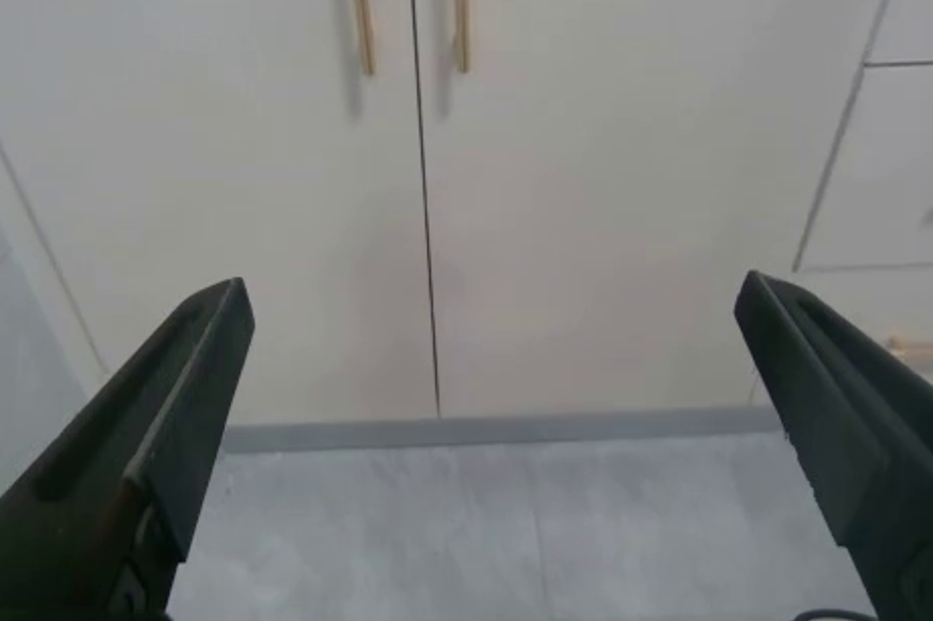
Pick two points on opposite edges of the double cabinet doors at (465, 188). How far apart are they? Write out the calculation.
Actual size ~ 81.0 cm
Opposite edges: (21, 188), (814, 188)
Apparent size = 814 - 21 = 793 px
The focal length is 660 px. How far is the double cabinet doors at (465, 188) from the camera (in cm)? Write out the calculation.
Distance from the camera = focal length * actual size / apparent size = 660 * 81.0 / 793 = 67.4 cm
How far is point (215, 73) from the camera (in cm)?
58.5
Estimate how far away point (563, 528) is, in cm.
87.7
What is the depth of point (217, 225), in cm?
68.3
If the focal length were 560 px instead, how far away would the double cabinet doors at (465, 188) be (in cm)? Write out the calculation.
Distance from the camera = focal length * actual size / apparent size = 560 * 81.0 / 793 = 57.2 cm
